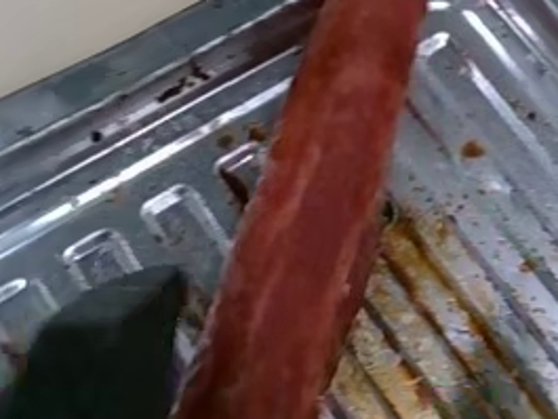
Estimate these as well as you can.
Which one is closer to the lens, pixel column 464, row 7 or the red-orange sausage at column 291, row 283, in this image?
=> the red-orange sausage at column 291, row 283
Pixel column 125, row 190 closer than 100 mm to the lens? Answer yes or no.
=> no
does pixel column 335, row 367 sit closer to the lens than pixel column 34, row 350 does
Answer yes or no.
=> no
how far apart the red-orange sausage at column 291, row 283 and pixel column 279, row 57
=> around 50 mm
What's the depth of pixel column 205, row 32 in this frame?
=> around 140 mm
Between pixel column 464, row 7 and pixel column 70, row 93, what's the distance?
=> around 69 mm
